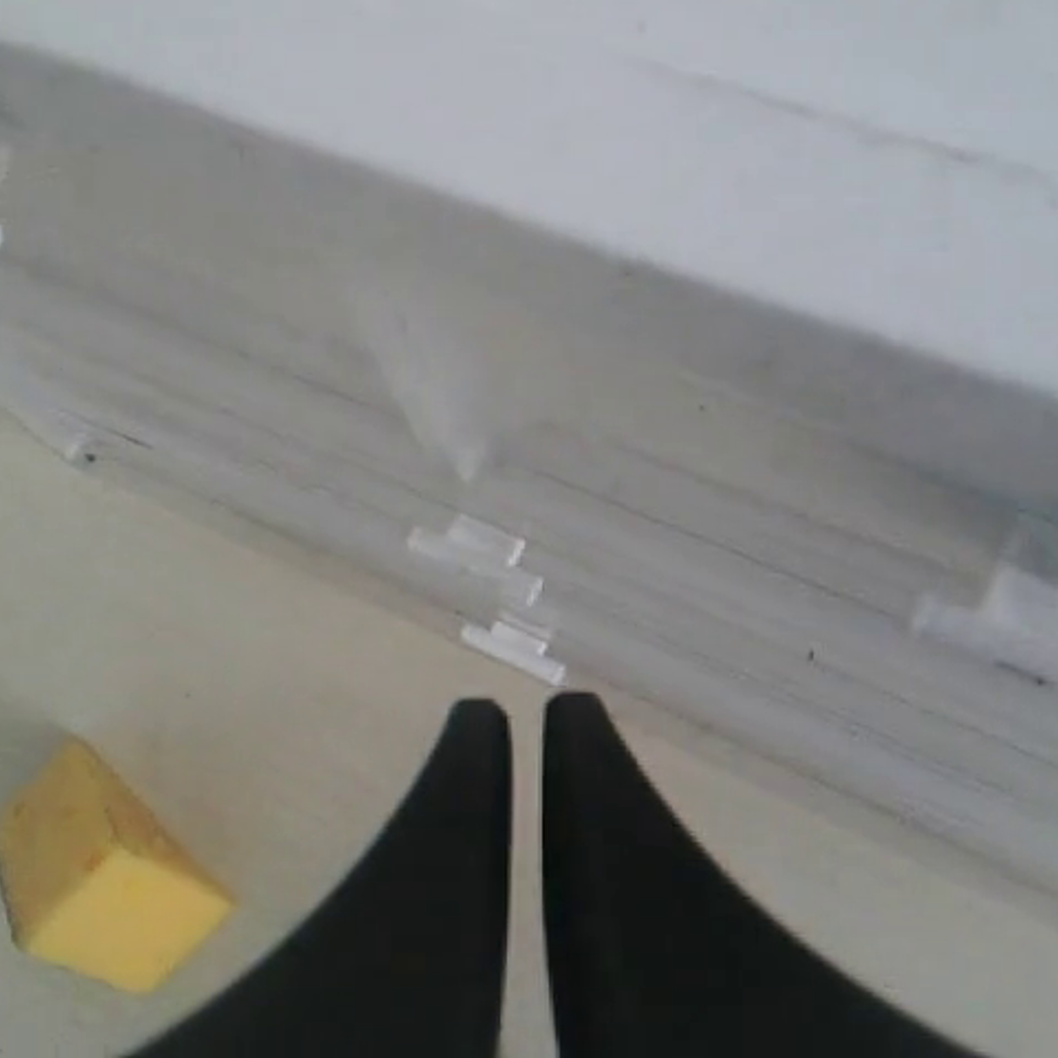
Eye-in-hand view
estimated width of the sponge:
7.0 centimetres
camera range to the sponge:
26.7 centimetres
